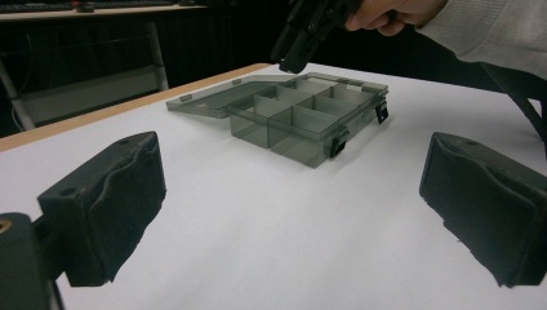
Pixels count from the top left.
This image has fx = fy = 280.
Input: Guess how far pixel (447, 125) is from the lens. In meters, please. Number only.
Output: 0.384
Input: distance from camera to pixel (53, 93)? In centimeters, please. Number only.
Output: 132.1
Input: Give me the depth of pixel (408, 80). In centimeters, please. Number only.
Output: 59.0
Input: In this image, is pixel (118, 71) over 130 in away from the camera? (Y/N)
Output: N
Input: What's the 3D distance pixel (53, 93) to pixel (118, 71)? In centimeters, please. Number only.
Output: 32.0
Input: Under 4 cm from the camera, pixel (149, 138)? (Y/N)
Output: N
